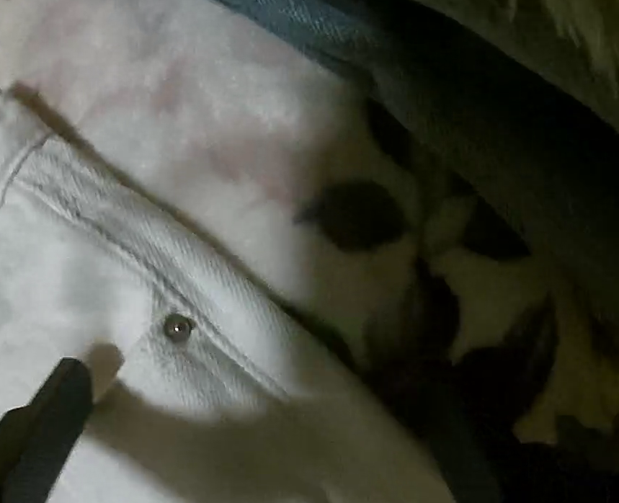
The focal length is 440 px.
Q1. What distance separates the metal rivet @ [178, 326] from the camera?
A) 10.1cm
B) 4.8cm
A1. A

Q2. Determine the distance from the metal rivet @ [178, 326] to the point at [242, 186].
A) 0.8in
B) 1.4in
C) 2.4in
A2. B

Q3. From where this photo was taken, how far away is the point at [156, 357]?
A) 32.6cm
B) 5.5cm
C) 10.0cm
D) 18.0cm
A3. C

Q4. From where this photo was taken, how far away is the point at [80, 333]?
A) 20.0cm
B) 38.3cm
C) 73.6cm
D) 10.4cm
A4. D

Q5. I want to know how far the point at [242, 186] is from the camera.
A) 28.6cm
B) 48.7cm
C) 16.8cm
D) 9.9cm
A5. D

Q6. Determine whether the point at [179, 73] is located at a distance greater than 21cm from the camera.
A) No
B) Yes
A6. A

